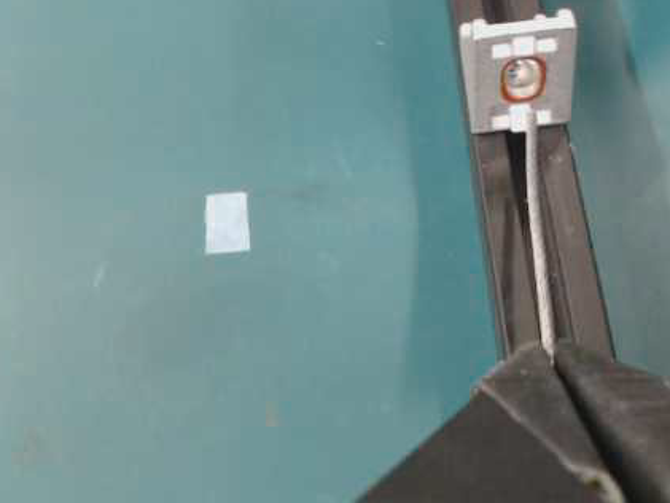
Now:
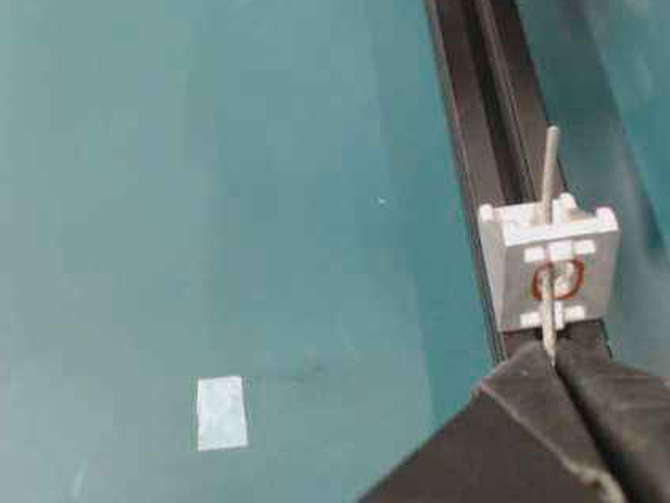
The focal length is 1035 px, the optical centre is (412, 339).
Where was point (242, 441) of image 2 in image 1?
[246, 247]
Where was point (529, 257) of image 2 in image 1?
[496, 53]
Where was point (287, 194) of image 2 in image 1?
[290, 30]
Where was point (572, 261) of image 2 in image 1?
[534, 58]
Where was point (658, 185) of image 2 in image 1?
[639, 21]
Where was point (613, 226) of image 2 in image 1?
[571, 24]
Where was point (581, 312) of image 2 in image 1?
[547, 116]
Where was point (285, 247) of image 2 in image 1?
[287, 78]
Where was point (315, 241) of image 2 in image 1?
[315, 72]
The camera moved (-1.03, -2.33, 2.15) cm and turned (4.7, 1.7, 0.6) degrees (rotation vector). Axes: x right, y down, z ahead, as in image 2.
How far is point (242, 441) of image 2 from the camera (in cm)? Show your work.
In image 1: (246, 247)
Lens distortion: small
Corrected for the turn = (246, 247) rotated by (-4.7, -1.7, -0.6) degrees = (215, 334)
Shift in y = 334 - 441 = -107 px
Pixels from centre = 334 - 339 = -5 px
Depth = (focal length × move down - pixels from centre × move ahead) / shift = (1035 × (-2.33) - (-5) × 2.15) / (-107) = (-2411.55 - (-10.75)) / (-107) = -2400.8 / (-107) = 22.4 cm
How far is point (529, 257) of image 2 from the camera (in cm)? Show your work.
In image 1: (496, 53)
Lens distortion: small
Corrected for the turn = (496, 53) rotated by (-4.7, -1.7, -0.6) degrees = (461, 142)
Shift in y = 142 - 257 = -115 px
Pixels from centre = 142 - 339 = -197 px
Depth = (focal length × move down - pixels from centre × move ahead) / shift = (1035 × (-2.33) - (-197) × 2.15) / (-115) = (-2411.55 - (-423.55)) / (-115) = -1988 / (-115) = 17.3 cm
